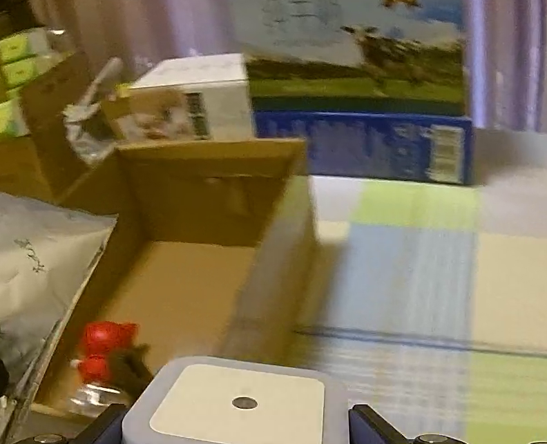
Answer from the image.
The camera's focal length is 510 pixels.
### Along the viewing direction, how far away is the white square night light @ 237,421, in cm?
10.9 cm

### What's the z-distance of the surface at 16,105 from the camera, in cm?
114.6 cm

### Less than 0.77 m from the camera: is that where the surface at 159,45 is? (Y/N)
N

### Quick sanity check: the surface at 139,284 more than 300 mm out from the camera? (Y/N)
Y

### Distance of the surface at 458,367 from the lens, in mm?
402 mm

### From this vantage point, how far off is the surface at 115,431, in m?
0.106 m

